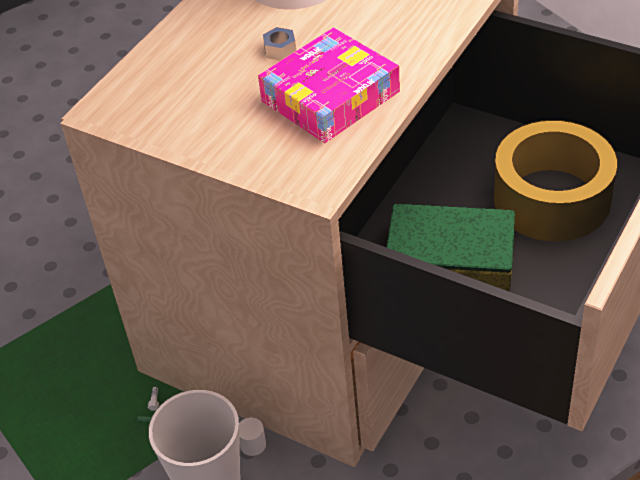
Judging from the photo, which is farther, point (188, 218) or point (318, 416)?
point (318, 416)

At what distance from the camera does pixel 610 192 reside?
3.326 ft

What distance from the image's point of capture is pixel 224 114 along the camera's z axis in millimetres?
931

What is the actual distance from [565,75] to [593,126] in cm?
5.9

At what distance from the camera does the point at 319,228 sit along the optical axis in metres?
0.856

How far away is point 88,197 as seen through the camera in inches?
39.17

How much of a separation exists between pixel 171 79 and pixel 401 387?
1.180 ft

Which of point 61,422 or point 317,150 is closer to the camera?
point 317,150

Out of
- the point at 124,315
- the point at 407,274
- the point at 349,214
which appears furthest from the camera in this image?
the point at 124,315

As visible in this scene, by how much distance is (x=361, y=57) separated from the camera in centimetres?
92.2

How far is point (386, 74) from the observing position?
90.7cm

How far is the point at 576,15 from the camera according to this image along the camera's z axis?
1494 mm

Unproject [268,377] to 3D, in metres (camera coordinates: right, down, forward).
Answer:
(-0.046, 0.124, 1.050)

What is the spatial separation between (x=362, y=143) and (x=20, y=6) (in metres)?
0.900

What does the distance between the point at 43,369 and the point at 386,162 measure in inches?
16.55

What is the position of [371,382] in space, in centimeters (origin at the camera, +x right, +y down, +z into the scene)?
(4.5, 12.3, 101.0)

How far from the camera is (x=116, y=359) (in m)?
1.192
